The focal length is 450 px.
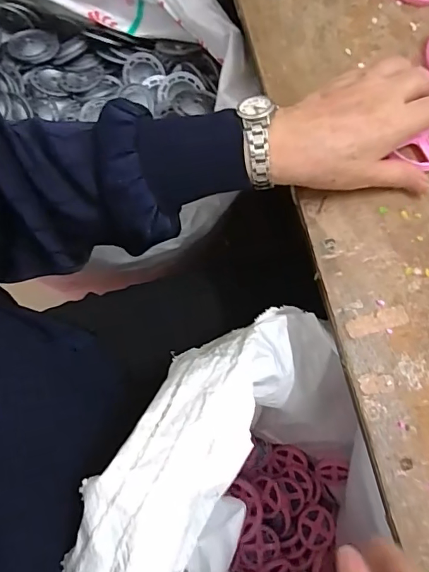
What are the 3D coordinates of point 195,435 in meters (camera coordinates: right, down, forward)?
(-0.010, 0.094, 0.282)

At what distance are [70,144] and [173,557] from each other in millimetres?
263

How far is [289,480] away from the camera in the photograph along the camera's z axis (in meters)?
0.761

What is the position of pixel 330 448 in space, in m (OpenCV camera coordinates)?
(0.180, 0.250, 0.674)

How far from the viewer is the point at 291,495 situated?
0.752m

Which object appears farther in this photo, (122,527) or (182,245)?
(182,245)

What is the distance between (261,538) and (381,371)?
1.776 ft

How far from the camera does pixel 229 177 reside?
12.64 inches

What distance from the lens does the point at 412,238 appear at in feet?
1.117

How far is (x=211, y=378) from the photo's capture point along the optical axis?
1.021 feet

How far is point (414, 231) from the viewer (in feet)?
1.120

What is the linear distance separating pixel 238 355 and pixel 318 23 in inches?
11.70

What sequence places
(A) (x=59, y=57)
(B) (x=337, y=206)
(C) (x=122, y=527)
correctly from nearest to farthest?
(C) (x=122, y=527) < (B) (x=337, y=206) < (A) (x=59, y=57)

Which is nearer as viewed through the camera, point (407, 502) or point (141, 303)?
point (407, 502)

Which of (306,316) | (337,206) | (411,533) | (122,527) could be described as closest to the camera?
(122,527)

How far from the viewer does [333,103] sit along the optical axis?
313mm

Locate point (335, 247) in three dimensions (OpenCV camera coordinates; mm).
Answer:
(94, -29, 338)

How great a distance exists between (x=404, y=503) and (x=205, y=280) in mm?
302

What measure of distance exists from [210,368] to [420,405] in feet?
0.499

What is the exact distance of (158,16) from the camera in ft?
1.873

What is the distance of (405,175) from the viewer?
329 mm

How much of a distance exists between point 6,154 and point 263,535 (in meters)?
0.684

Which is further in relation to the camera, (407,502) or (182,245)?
(182,245)
